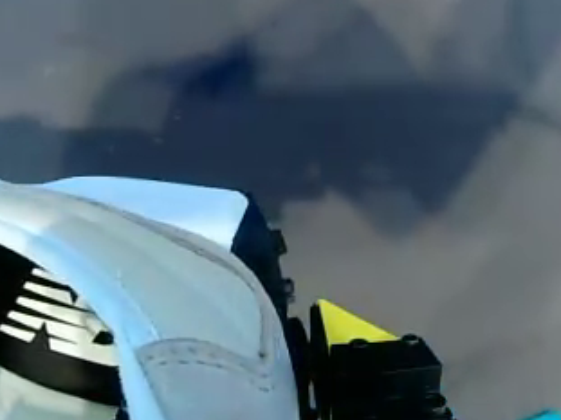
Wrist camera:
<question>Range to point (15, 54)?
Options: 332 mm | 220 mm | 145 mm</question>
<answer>220 mm</answer>
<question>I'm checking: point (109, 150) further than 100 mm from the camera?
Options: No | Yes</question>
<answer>Yes</answer>
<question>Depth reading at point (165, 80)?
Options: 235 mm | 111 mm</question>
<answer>235 mm</answer>
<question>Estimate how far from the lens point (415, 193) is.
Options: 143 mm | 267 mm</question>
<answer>267 mm</answer>
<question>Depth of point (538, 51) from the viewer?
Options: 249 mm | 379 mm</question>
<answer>249 mm</answer>
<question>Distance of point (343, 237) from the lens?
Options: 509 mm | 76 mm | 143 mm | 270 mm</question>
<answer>270 mm</answer>
